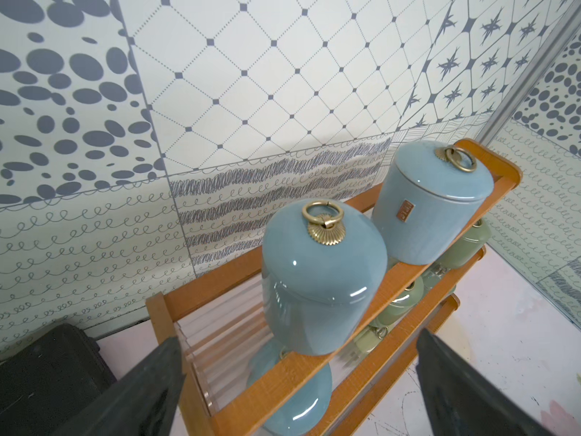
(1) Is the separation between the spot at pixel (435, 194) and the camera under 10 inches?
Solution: Yes.
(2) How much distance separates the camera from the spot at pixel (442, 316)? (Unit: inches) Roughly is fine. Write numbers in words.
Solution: Twenty inches.
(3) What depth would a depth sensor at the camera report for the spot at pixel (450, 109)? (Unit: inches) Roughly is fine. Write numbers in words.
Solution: Twenty inches.
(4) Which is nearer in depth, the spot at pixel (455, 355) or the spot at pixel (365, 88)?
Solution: The spot at pixel (455, 355).
